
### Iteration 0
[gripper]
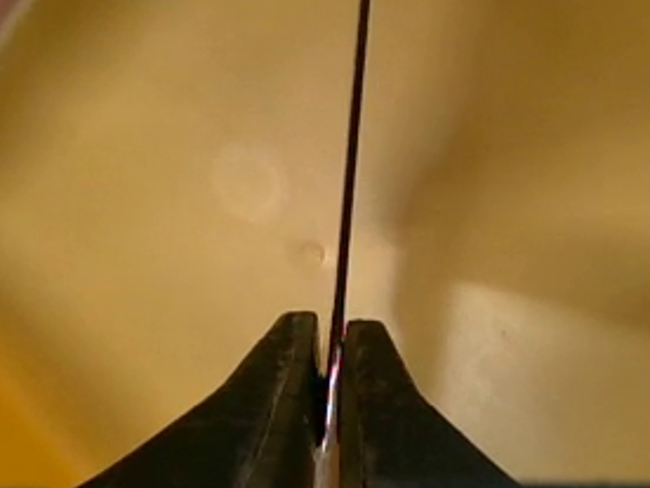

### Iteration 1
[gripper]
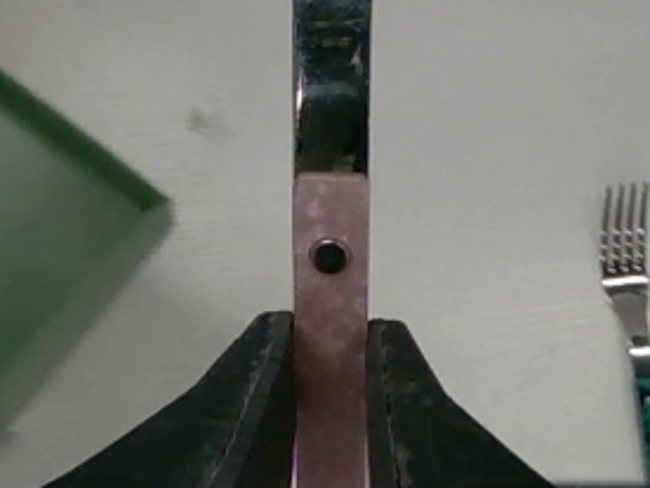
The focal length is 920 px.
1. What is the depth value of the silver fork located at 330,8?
12.7 centimetres
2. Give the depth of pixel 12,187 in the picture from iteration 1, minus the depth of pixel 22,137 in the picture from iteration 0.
11.6 centimetres
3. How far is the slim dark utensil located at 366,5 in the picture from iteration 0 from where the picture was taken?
15.8 centimetres
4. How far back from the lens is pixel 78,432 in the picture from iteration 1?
44.5 centimetres
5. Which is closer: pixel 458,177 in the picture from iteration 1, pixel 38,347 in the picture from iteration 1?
Pixel 38,347 in the picture from iteration 1
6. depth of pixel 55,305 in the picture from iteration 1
31.1 centimetres
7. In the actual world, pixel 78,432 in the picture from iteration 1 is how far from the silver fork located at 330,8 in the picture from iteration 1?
36.0 centimetres
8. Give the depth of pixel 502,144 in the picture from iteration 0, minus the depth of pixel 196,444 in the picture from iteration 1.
6.3 centimetres
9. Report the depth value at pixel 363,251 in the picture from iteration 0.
17.4 centimetres
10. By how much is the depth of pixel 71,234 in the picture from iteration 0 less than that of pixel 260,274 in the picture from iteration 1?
26.0 centimetres
